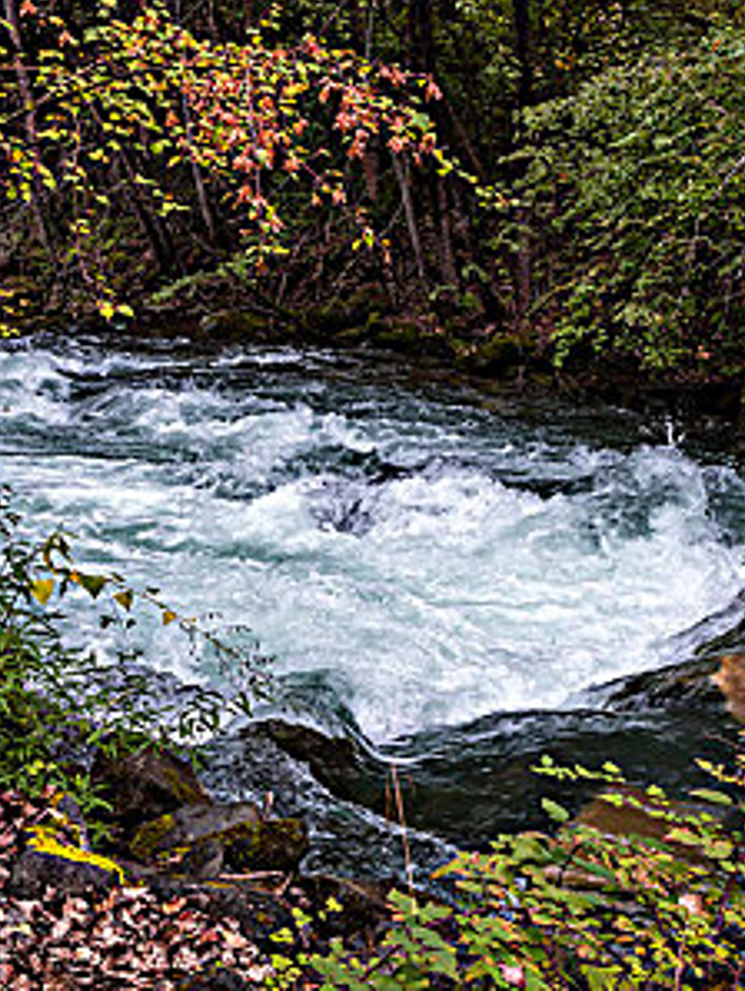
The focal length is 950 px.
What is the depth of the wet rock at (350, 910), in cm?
356.2
